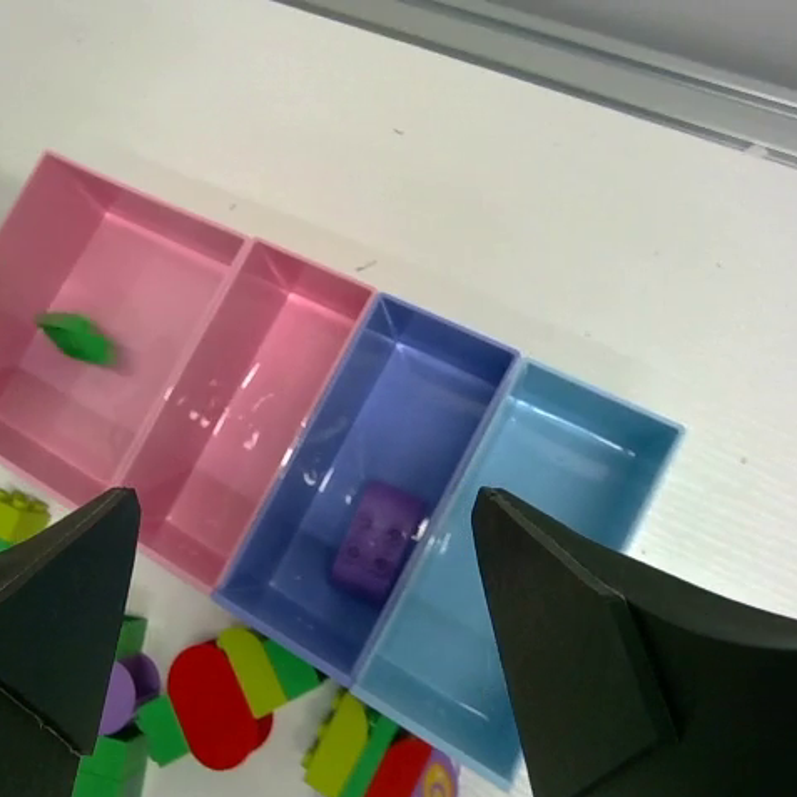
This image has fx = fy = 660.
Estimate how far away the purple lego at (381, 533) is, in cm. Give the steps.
Actual size ≈ 5.9 cm
Edges: (354, 594), (400, 491)
Size in the image = √((400 − 354)² + (594 − 491)²) = 113 px
Depth = focal length × actual size / size in the image = 660 × 5.9 / 113 = 34.5 cm
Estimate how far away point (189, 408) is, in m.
0.358
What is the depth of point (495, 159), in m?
0.397
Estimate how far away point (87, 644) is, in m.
0.115
